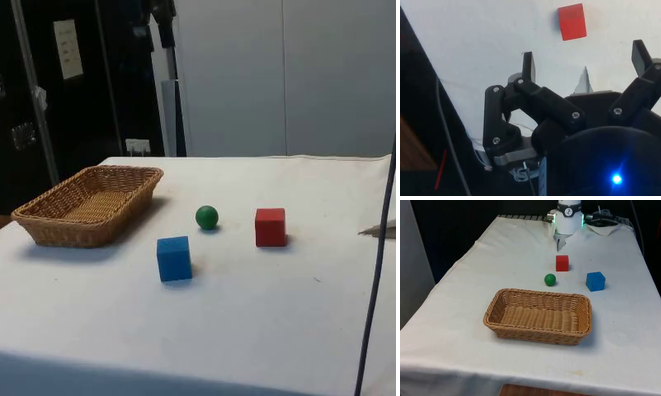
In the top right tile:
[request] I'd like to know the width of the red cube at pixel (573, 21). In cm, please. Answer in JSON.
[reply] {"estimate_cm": 4.7}
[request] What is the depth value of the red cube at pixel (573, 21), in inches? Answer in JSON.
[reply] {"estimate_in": 21.2}
